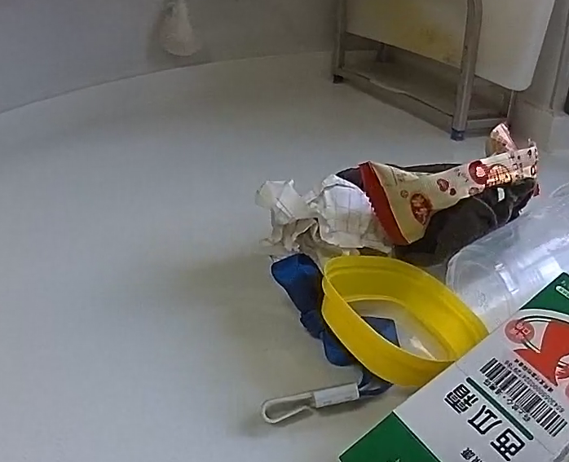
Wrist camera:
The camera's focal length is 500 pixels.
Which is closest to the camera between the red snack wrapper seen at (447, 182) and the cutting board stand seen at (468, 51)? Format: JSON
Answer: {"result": "red snack wrapper"}
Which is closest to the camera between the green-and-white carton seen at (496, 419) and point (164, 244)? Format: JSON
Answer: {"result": "green-and-white carton seen at (496, 419)"}
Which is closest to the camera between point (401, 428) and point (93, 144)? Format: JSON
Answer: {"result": "point (401, 428)"}
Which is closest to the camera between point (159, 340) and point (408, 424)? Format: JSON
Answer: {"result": "point (408, 424)"}
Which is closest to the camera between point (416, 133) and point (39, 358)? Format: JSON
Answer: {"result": "point (39, 358)"}
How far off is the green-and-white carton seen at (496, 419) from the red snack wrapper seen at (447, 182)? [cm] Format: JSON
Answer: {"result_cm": 11}
